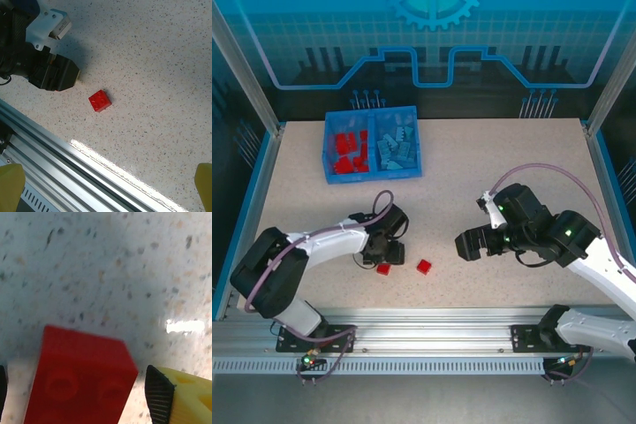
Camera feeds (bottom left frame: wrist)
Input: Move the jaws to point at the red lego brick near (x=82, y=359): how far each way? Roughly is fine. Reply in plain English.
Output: 2 mm to the right and 20 mm up, then it's aligned.
